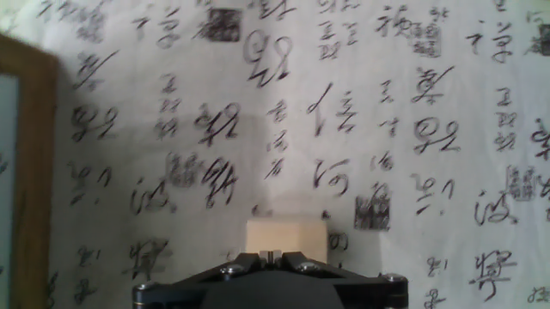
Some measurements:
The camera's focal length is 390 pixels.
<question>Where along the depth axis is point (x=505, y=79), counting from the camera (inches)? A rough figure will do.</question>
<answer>14 in</answer>
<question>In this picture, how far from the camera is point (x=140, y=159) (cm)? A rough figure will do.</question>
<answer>34 cm</answer>
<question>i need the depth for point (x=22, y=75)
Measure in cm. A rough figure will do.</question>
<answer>31 cm</answer>
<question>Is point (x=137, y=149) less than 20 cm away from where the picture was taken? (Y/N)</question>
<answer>N</answer>
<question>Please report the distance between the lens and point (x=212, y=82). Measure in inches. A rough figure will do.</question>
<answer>14 in</answer>
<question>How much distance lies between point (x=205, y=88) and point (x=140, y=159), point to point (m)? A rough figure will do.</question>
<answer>0.08 m</answer>
